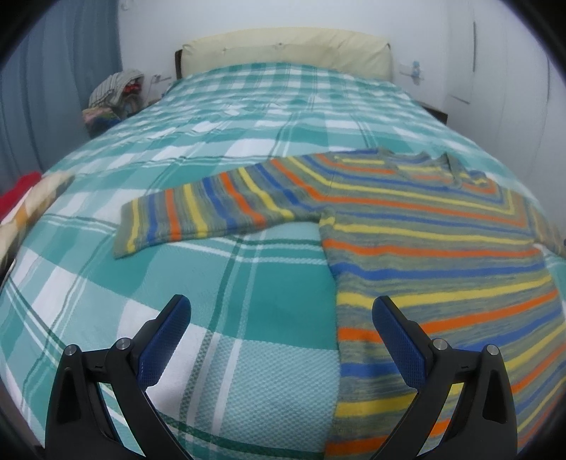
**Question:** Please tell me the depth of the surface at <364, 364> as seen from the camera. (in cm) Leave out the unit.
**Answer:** 11.3

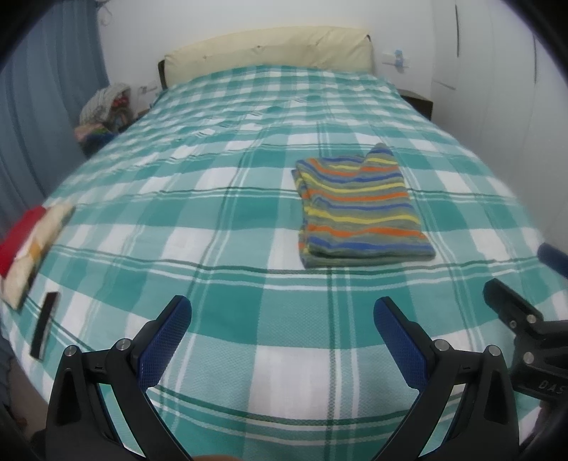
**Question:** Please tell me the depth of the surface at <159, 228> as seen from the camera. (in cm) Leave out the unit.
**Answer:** 34.3

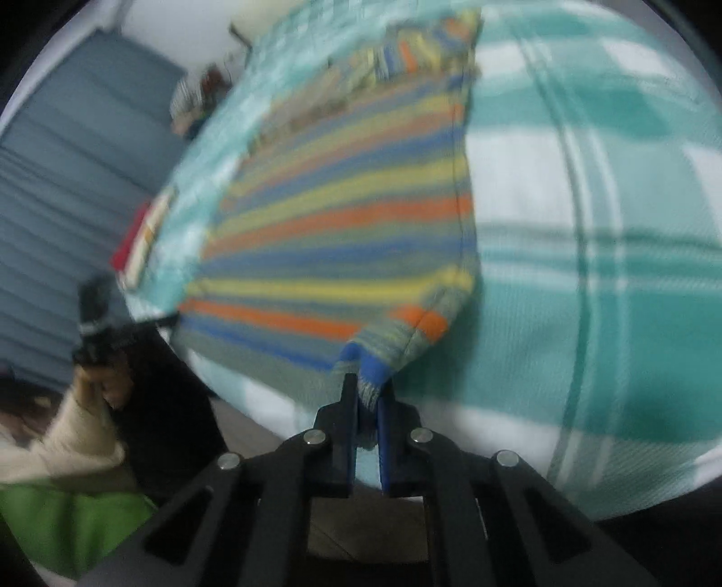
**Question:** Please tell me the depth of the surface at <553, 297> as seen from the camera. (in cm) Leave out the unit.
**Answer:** 10.3

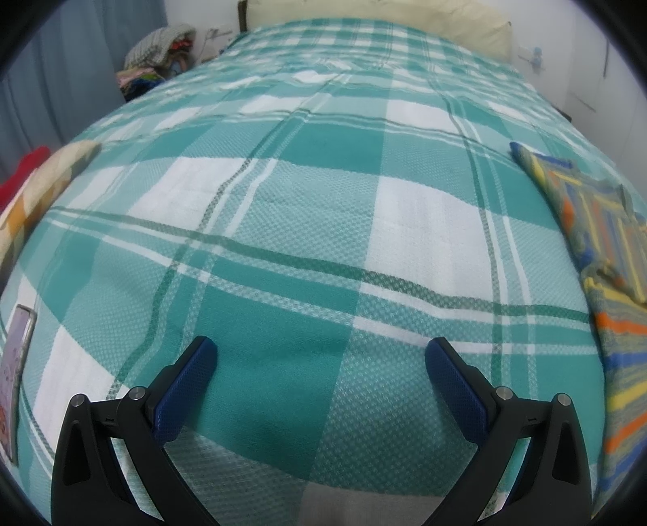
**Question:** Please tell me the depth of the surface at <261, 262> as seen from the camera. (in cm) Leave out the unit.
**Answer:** 11.6

